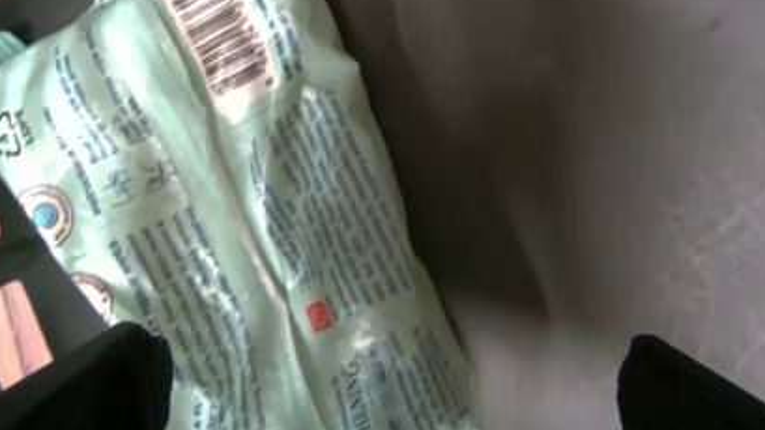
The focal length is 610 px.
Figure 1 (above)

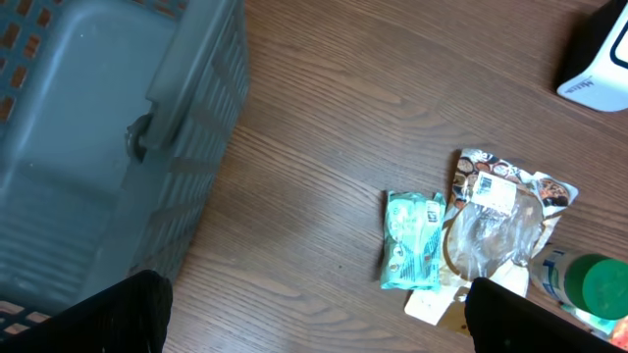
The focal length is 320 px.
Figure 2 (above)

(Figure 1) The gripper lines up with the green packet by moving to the left.
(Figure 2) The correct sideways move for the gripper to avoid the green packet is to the left.
